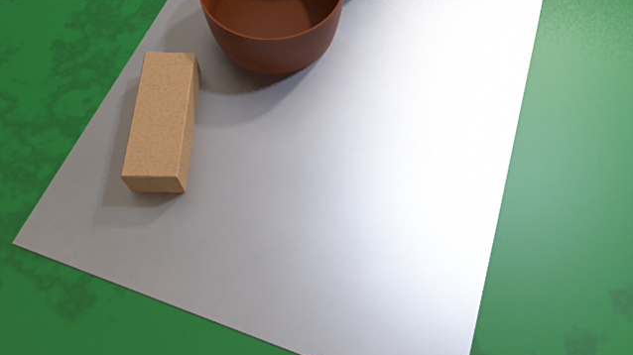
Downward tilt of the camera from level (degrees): 67°
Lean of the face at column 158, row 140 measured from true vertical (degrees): 90°
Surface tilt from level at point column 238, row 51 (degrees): 85°
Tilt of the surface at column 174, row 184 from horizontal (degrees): 90°
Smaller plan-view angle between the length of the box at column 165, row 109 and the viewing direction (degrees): 1°
